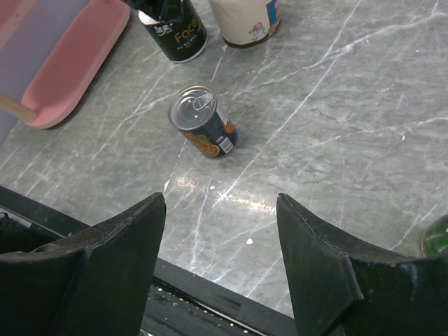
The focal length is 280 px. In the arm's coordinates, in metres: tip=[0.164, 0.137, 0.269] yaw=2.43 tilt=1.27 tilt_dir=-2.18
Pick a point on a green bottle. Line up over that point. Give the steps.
Green bottle: pixel (435, 238)
Going straight down, the gripper lands at: (288, 246)
Offset right in the image ~ 0.161 m
Offset up in the image ~ -0.001 m
Image right, in the arm's axes = (cos(yaw), sin(yaw)) = (cos(2.43), sin(2.43)) = (-0.757, 0.653)
Image up, in the arm's axes = (-sin(yaw), cos(yaw)) = (-0.653, -0.757)
Move = offset right * image right + offset up * image up = 0.161 * (-0.757, 0.653) + (-0.001) * (-0.653, -0.757) = (-0.121, 0.106) m
Target = tip + move = (0.164, 0.137) + (-0.121, 0.106) = (0.043, 0.243) m
Length of the move = sqrt((-0.121)**2 + 0.106**2) = 0.161 m
Lined up already (within 0.02 m)? 0.161 >= 0.02, so no
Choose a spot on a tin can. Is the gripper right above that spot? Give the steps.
Tin can: pixel (197, 113)
Going straight down, the gripper lands at: (288, 246)
Offset right in the image ~ -0.097 m
Offset up in the image ~ 0.170 m
Image right, in the arm's axes = (cos(yaw), sin(yaw)) = (cos(2.43), sin(2.43)) = (-0.757, 0.653)
Image up, in the arm's axes = (-sin(yaw), cos(yaw)) = (-0.653, -0.757)
Move = offset right * image right + offset up * image up = -0.097 * (-0.757, 0.653) + 0.170 * (-0.653, -0.757) = (-0.038, -0.192) m
Target = tip + move = (0.164, 0.137) + (-0.038, -0.192) = (0.126, -0.055) m
Length of the move = sqrt((-0.038)**2 + (-0.192)**2) = 0.196 m
Lined up (within 0.02 m)? 0.196 >= 0.02, so no
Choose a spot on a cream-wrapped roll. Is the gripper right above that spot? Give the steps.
Cream-wrapped roll: pixel (248, 22)
Going straight down, the gripper lands at: (288, 246)
Offset right in the image ~ -0.033 m
Offset up in the image ~ 0.375 m
Image right, in the arm's axes = (cos(yaw), sin(yaw)) = (cos(2.43), sin(2.43)) = (-0.757, 0.653)
Image up, in the arm's axes = (-sin(yaw), cos(yaw)) = (-0.653, -0.757)
Move = offset right * image right + offset up * image up = -0.033 * (-0.757, 0.653) + 0.375 * (-0.653, -0.757) = (-0.220, -0.305) m
Target = tip + move = (0.164, 0.137) + (-0.220, -0.305) = (-0.056, -0.168) m
Length of the move = sqrt((-0.220)**2 + (-0.305)**2) = 0.376 m
Lined up (within 0.02 m)? 0.376 >= 0.02, so no
